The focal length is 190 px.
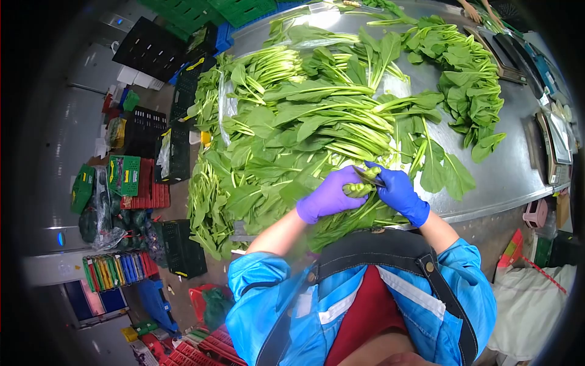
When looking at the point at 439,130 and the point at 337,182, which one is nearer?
the point at 337,182

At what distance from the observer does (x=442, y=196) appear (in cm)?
45.4

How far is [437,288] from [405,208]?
0.178m

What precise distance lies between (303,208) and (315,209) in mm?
22

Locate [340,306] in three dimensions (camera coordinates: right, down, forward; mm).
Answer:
(45, 127, 186)

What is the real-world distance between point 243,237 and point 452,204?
709mm

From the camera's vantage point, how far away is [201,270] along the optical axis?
1640 millimetres

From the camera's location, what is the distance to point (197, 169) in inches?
35.81

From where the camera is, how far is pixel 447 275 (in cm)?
19.6

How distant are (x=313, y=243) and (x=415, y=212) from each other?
260mm

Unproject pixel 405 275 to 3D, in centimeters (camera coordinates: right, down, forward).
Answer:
(14.1, 10.7, 20.7)

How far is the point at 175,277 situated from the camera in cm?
191.5

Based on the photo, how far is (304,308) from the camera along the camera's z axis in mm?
200

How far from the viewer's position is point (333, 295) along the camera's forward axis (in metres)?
0.194

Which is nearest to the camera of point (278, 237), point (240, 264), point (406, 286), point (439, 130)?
point (406, 286)

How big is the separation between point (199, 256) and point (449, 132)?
6.820 ft

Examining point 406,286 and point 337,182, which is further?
point 337,182

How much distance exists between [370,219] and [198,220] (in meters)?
0.716

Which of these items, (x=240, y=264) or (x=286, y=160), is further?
(x=286, y=160)

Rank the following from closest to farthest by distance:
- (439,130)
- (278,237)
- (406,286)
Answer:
1. (406,286)
2. (278,237)
3. (439,130)

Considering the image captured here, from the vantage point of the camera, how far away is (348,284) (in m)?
0.208

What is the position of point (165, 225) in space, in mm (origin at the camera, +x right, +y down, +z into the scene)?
(-1490, 332, 1659)

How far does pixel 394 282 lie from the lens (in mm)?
193
